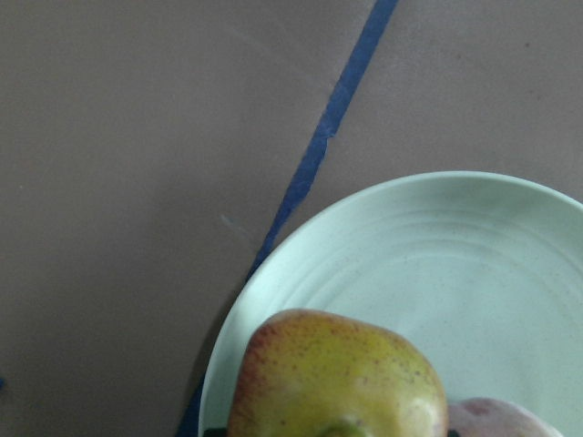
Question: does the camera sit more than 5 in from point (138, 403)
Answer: Yep.

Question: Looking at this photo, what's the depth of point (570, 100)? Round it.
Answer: Roughly 22 cm.

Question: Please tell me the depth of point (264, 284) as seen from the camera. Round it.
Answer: Depth: 18 cm.

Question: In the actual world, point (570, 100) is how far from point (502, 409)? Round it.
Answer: About 16 cm.

